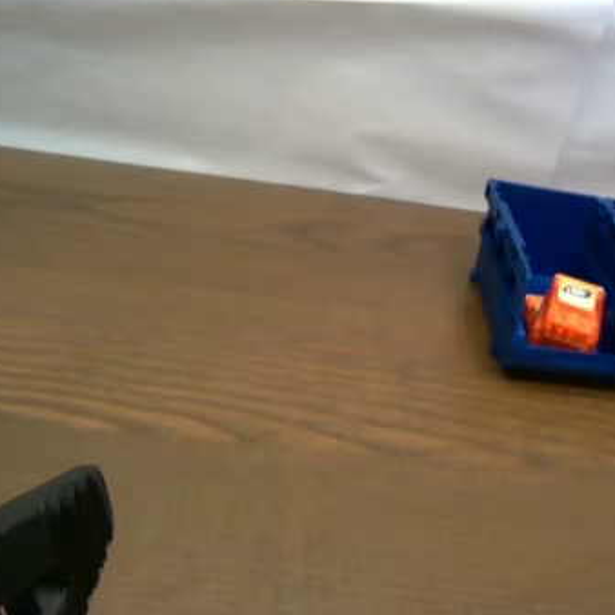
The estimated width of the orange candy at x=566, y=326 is 1.6 inches.
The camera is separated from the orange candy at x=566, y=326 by 15.2 inches.
